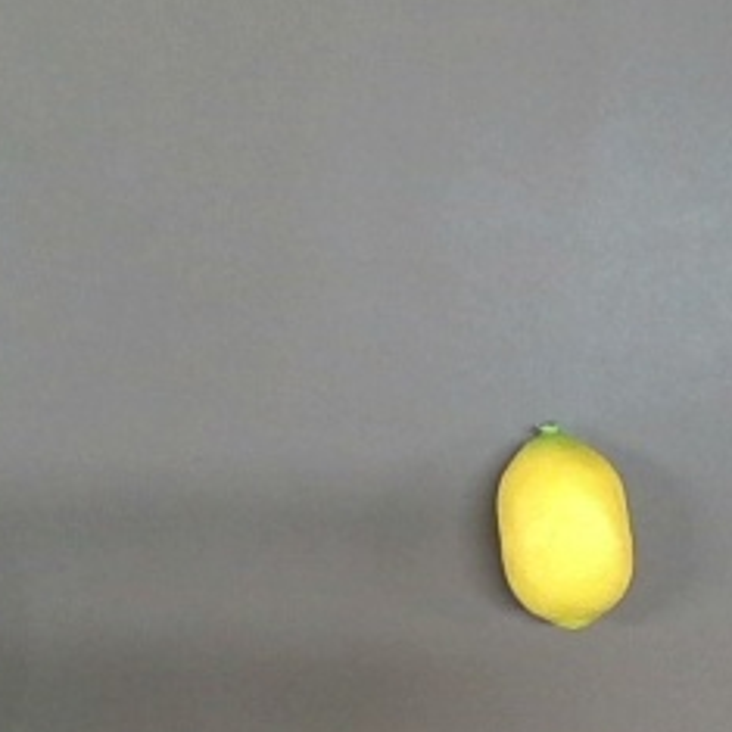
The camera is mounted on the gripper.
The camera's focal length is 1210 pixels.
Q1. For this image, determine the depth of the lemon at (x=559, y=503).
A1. 21.0 in

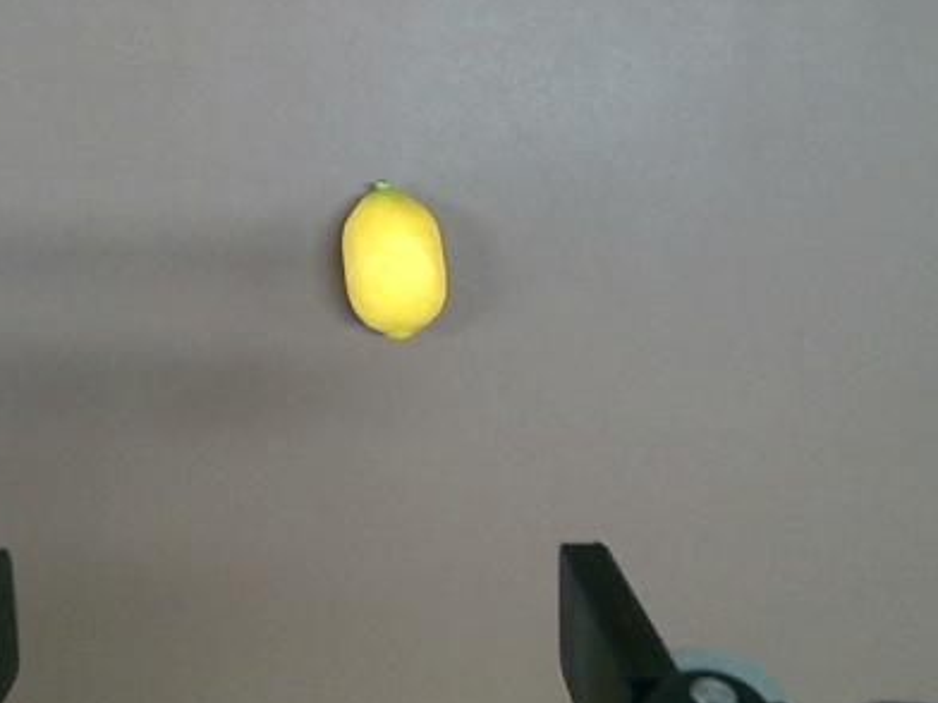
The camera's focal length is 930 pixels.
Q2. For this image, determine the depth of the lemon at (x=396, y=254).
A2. 21.0 in

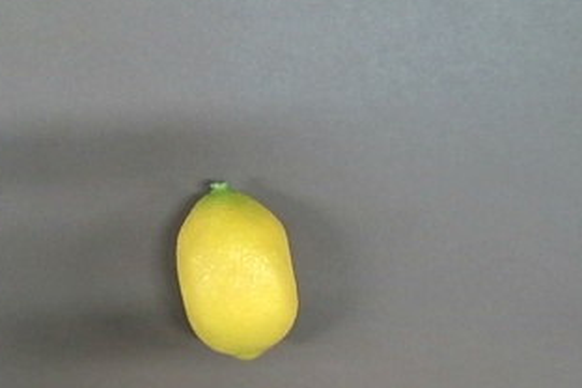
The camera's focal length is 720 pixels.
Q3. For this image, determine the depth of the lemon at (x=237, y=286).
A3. 14.1 in

